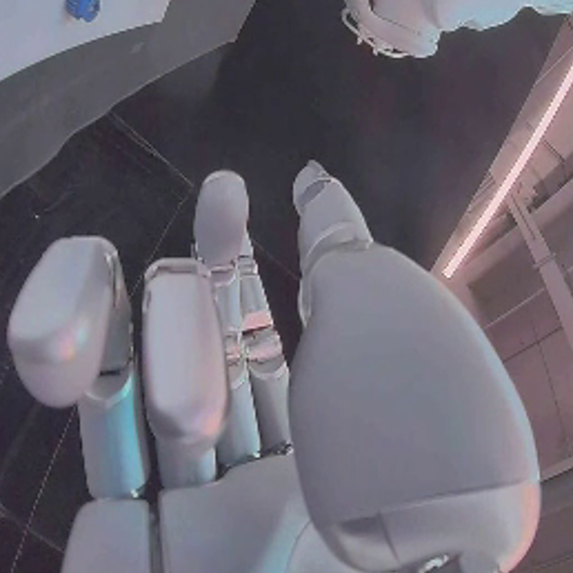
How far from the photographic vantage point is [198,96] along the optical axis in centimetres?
81.6

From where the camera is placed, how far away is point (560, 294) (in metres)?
1.456

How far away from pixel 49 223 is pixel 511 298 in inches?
118.28

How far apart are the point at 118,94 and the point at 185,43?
172 millimetres

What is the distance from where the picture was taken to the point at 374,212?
40.35 inches

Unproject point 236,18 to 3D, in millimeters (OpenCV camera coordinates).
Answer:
(-129, -505, 602)

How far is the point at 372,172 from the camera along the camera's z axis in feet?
3.145

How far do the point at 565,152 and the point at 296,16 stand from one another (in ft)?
9.799

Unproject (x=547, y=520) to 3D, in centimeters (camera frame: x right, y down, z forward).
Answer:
(148.3, 112.6, 113.1)

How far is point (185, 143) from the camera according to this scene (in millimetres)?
876

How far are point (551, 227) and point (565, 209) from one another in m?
0.194

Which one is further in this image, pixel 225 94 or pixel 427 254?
pixel 427 254

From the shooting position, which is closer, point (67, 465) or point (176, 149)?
point (67, 465)

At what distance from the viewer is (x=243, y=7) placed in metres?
0.588

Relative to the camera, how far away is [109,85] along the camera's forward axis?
0.298 m

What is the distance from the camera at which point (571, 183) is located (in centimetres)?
178.4

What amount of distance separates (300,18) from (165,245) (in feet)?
2.142

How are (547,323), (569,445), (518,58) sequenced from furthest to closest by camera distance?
(547,323) → (569,445) → (518,58)

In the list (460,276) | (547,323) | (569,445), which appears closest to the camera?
(569,445)

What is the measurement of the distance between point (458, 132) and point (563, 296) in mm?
1395

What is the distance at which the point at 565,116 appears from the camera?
1983mm

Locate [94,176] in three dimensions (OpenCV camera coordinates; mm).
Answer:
(-534, -236, 720)
